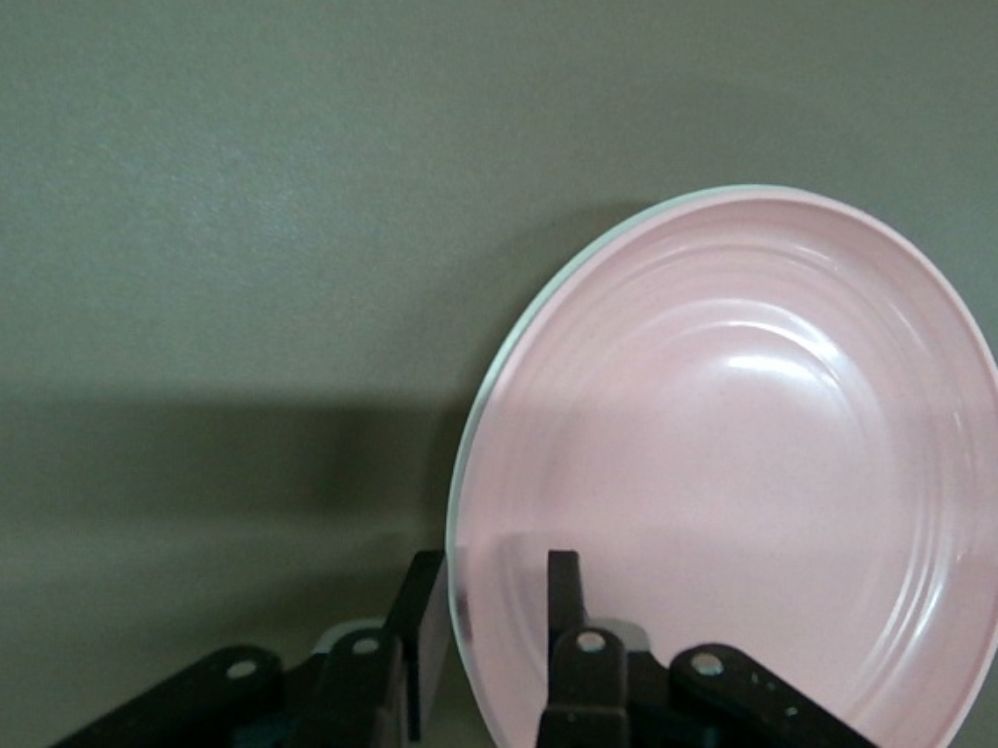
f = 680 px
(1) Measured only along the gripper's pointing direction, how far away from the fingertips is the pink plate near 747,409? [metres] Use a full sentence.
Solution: The gripper's remaining advance to be level with the pink plate near 747,409 is 0.053 m.
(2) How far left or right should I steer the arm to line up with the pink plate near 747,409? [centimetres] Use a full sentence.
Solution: The TCP must translate sideways to align with the pink plate near 747,409, by 7.6 cm to the right.
